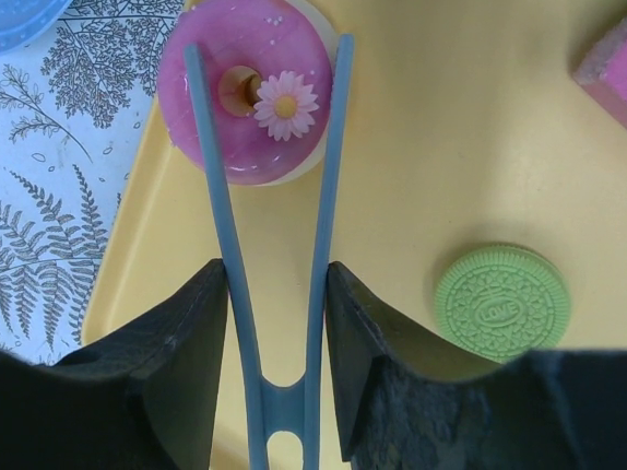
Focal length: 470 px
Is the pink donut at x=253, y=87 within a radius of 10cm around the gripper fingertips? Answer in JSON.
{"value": true}

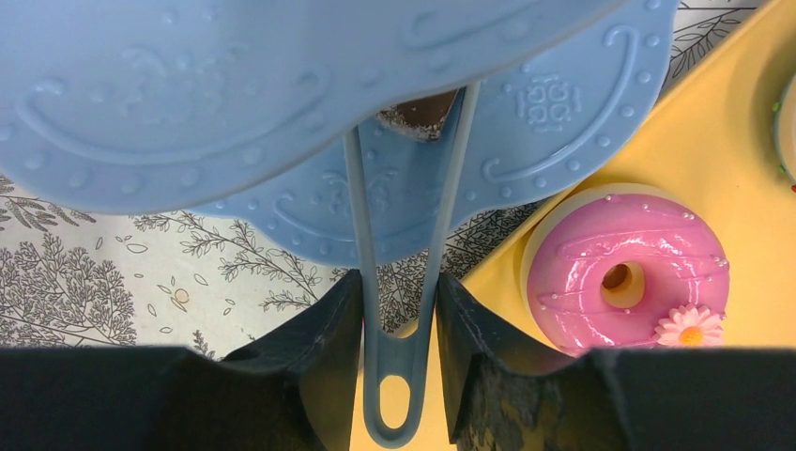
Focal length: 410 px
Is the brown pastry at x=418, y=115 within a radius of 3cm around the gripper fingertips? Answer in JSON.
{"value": false}

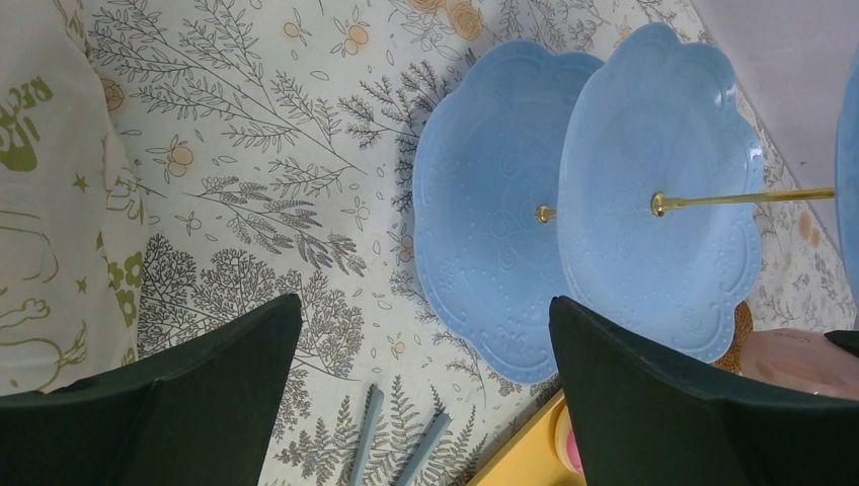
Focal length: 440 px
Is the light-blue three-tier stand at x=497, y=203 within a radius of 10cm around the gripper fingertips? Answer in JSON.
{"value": false}

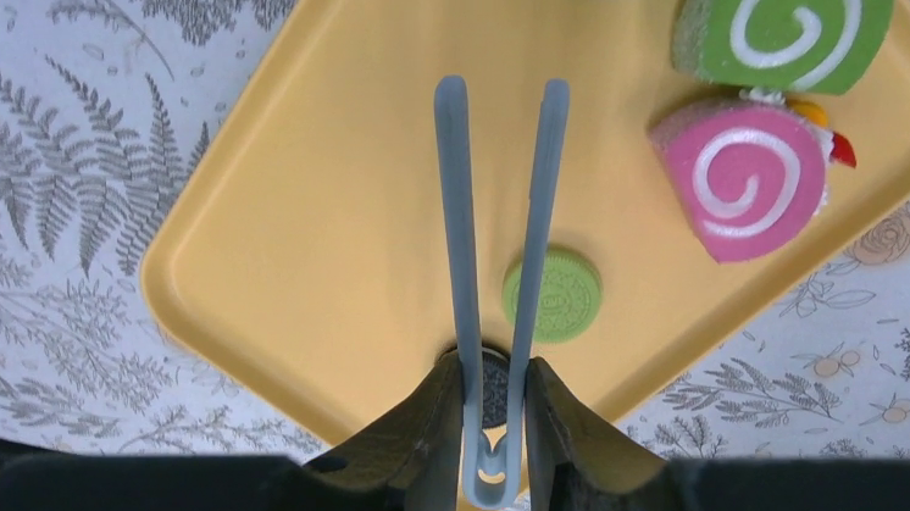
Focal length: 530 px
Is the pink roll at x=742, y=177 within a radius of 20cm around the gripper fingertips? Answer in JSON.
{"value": true}

